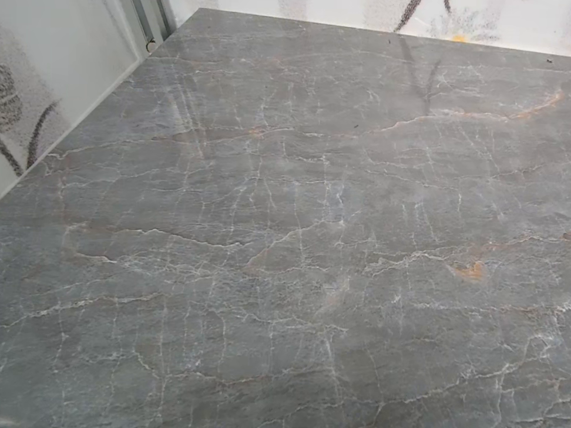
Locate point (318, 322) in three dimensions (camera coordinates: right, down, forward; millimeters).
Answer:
(17, 51, 193)

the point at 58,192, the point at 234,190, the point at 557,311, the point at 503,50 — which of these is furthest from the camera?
the point at 503,50

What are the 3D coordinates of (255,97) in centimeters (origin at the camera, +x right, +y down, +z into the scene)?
(-2.0, -8.6, 33.7)

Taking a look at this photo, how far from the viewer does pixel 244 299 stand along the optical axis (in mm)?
209

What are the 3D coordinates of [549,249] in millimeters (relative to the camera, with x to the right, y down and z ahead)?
(153, 19, 201)

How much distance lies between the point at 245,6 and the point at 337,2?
97mm

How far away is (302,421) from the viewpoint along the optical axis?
0.164 metres

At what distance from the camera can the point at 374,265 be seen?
0.690ft

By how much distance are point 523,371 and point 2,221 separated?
0.296m

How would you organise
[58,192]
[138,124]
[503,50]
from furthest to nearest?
[503,50]
[138,124]
[58,192]

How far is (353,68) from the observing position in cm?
36.0

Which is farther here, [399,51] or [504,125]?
[399,51]

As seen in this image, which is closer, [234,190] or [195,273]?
[195,273]

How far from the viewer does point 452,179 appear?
0.248 m

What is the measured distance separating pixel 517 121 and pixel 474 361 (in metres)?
0.204

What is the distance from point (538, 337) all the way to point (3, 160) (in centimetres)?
36.7

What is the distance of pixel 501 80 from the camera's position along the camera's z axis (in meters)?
0.328

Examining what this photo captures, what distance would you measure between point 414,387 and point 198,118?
0.243 meters

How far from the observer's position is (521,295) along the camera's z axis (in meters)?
0.185

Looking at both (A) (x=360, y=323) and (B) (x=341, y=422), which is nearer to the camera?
(B) (x=341, y=422)

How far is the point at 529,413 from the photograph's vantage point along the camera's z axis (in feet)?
0.483

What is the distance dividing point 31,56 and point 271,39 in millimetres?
185

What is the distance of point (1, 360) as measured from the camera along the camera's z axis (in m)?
0.207
